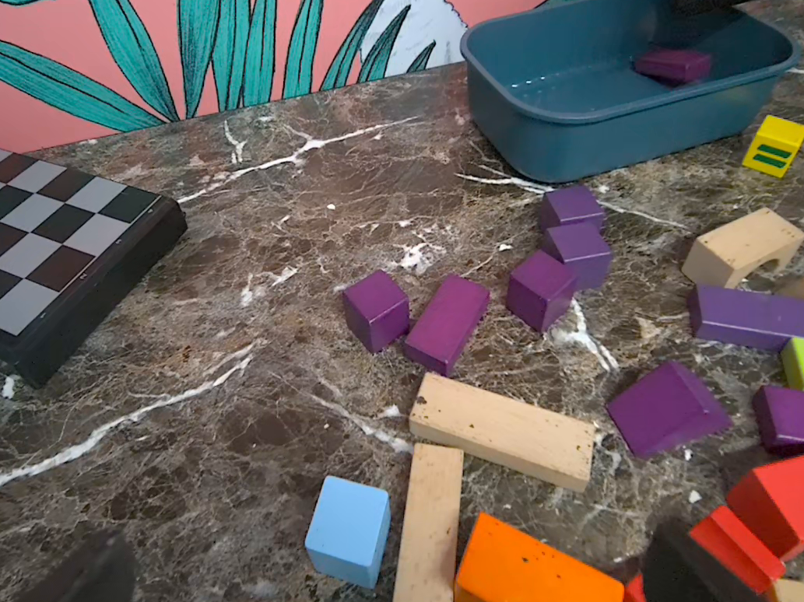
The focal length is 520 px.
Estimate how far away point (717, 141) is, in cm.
43.4
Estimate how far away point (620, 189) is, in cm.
40.2
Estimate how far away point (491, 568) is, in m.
0.207
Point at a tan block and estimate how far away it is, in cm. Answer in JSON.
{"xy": [759, 239], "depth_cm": 31.8}
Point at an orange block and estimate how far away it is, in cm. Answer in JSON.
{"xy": [541, 595], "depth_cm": 20.0}
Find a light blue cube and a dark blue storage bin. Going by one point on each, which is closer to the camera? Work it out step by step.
Light blue cube: pixel (344, 540), depth: about 21.6 cm
Dark blue storage bin: pixel (551, 122), depth: about 36.0 cm
Depths: 21.6 < 36.0
Closer to the camera: light blue cube
